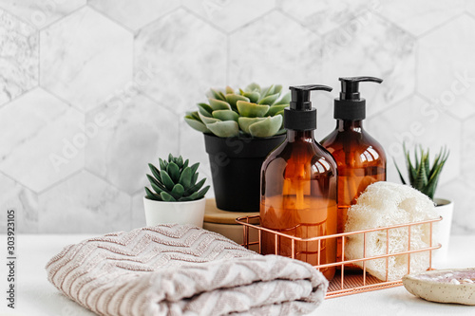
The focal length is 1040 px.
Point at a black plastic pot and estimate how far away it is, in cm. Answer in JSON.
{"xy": [237, 170], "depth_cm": 122.7}
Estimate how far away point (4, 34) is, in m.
1.376
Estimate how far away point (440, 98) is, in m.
1.419
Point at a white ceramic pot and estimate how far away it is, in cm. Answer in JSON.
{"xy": [443, 231], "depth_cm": 125.9}
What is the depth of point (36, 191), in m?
1.408
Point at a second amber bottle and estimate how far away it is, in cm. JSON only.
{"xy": [300, 188], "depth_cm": 109.9}
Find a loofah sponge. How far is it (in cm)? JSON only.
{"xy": [388, 214], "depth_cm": 112.6}
